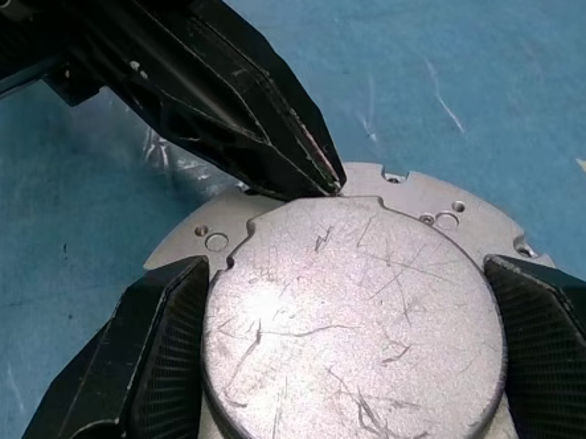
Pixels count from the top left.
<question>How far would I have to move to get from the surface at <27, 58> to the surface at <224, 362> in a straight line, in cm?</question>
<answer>8.8</answer>
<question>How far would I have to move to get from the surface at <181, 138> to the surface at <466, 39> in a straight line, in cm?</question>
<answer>15.6</answer>
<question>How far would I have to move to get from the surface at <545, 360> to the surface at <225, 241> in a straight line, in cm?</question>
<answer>6.2</answer>
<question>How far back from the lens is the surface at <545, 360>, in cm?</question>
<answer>8.0</answer>
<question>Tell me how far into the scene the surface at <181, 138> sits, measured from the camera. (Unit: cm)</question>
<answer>11.6</answer>
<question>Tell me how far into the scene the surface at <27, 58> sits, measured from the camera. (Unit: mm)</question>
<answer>122</answer>
